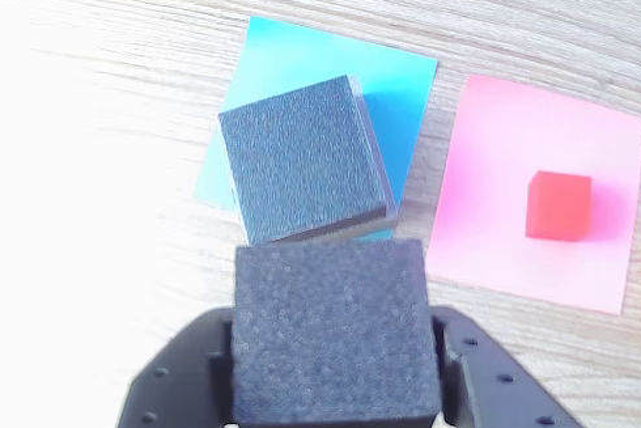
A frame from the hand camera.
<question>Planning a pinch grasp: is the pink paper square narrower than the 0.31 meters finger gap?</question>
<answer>Yes.</answer>
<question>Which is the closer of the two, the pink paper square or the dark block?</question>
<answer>dark block</answer>
